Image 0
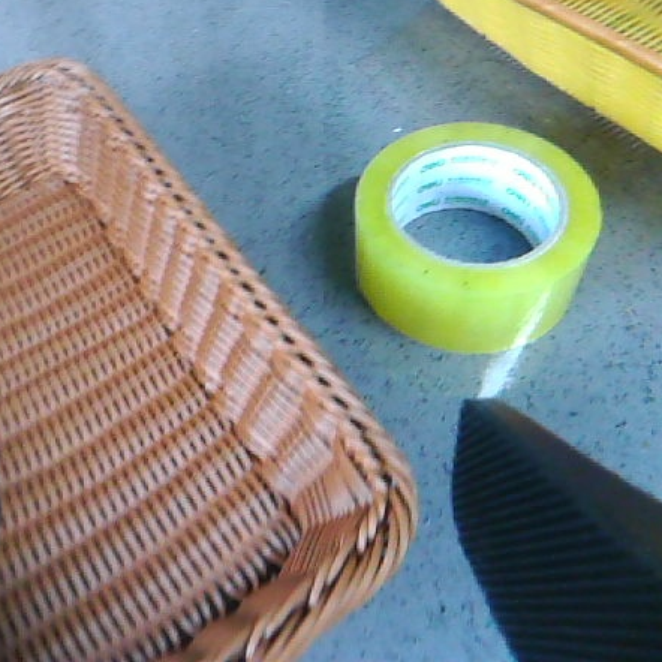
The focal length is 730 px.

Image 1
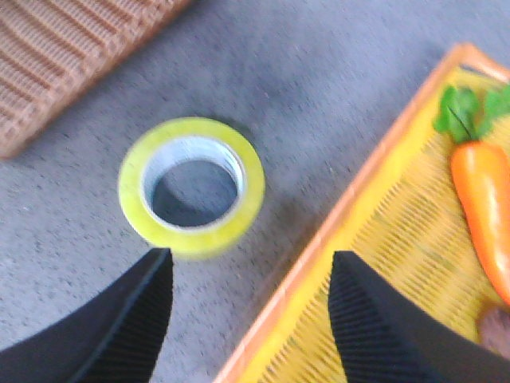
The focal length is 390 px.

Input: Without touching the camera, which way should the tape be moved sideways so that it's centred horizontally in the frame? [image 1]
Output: Right.
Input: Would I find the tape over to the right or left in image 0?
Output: Right.
